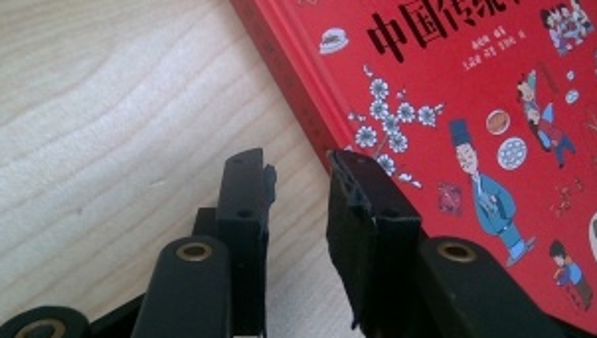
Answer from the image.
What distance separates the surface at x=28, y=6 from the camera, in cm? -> about 10.4 cm
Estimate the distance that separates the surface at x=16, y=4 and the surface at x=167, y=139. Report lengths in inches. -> about 2.0 in
